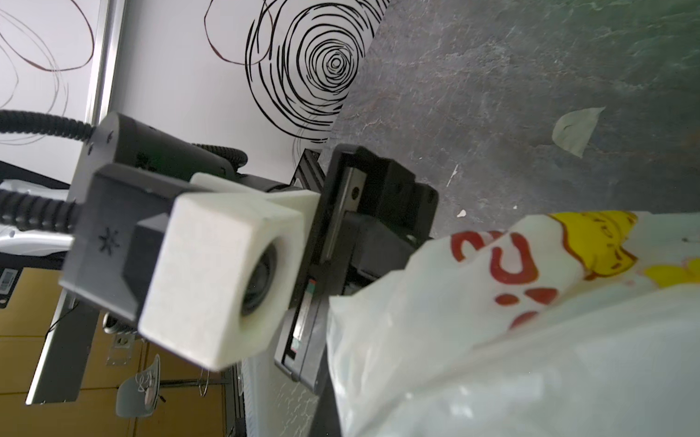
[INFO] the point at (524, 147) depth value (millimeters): 285
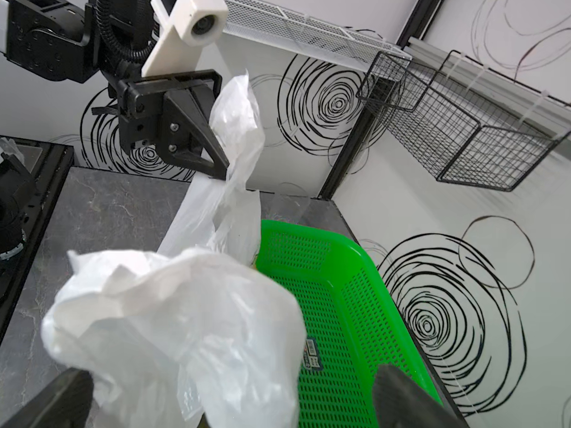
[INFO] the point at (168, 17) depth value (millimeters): 213
